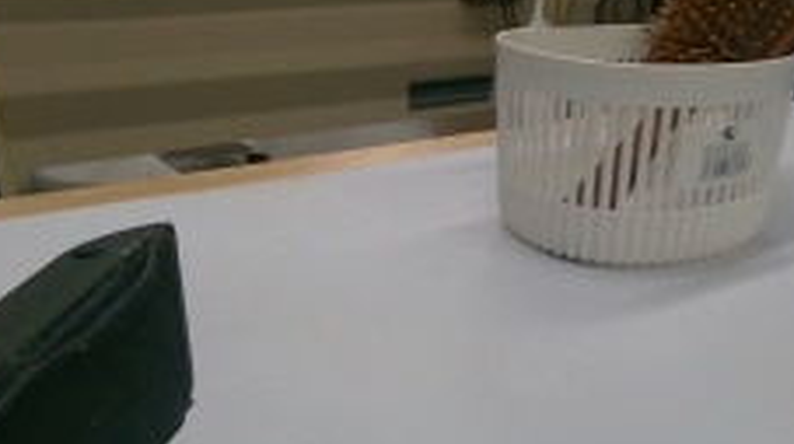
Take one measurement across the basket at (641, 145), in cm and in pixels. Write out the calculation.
Actual span ≈ 14.2 cm
Edges: (498, 70), (781, 132)
Apparent span = √((781 - 498)² + (132 - 70)²) = 290 px
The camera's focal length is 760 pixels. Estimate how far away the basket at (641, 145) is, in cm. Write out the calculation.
Depth = focal length · actual span / apparent span = 760 · 14.2 / 290 = 37.2 cm
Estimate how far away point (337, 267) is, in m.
0.370
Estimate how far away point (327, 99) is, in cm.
159.0
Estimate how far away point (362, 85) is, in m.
1.618
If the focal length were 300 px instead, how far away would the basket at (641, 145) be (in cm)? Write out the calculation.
Depth = focal length · actual span / apparent span = 300 · 14.2 / 290 = 14.7 cm
